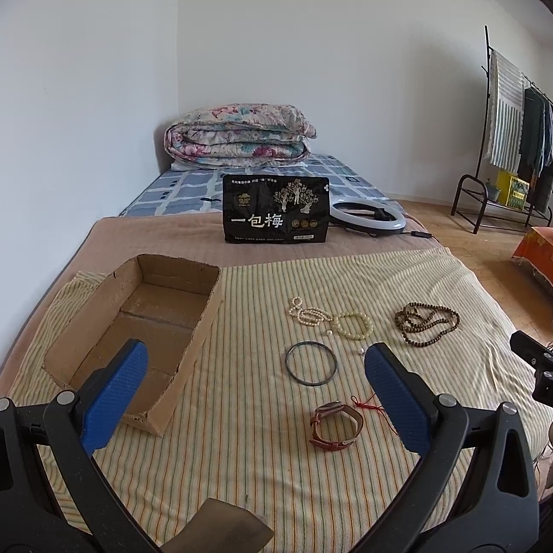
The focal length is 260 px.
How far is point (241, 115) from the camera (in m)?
1.078
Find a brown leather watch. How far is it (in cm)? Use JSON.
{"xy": [336, 426], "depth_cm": 25.1}
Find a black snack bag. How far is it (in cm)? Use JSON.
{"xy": [276, 209], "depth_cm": 55.9}
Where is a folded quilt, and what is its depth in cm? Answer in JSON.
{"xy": [236, 136], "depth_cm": 115.2}
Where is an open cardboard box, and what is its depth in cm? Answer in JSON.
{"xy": [151, 328], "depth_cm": 36.5}
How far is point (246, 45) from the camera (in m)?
1.204
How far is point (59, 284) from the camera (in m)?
0.447
